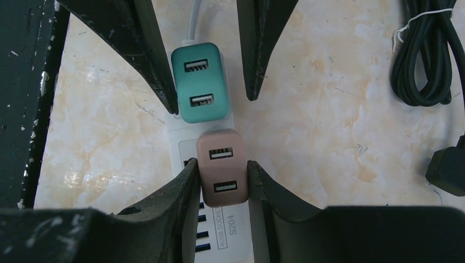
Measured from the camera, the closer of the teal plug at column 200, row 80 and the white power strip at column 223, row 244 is the teal plug.
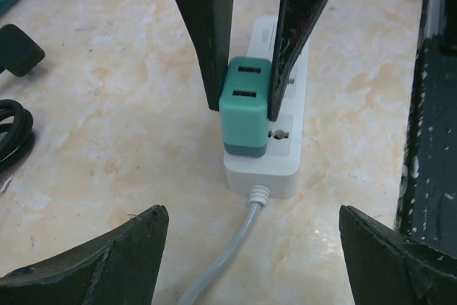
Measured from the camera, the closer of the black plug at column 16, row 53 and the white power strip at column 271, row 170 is the white power strip.
